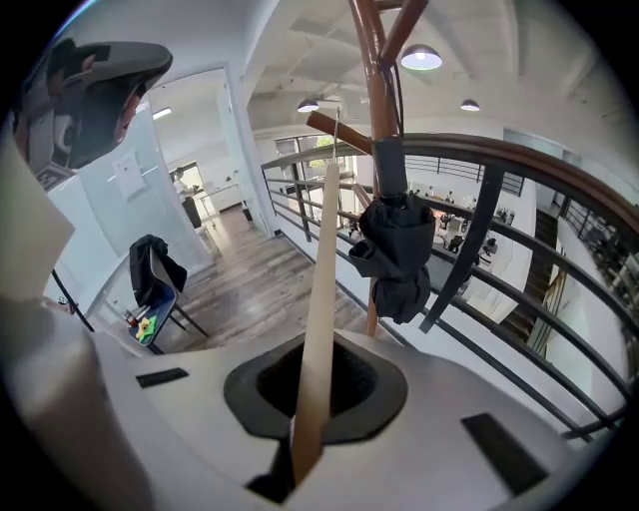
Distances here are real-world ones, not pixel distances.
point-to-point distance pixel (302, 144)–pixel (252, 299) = 6.30 m
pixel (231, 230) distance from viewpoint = 2.88 m
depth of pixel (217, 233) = 2.90 m
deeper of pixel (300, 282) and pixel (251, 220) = pixel (251, 220)
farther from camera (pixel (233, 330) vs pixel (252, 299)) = pixel (252, 299)
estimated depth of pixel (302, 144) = 5.27 m
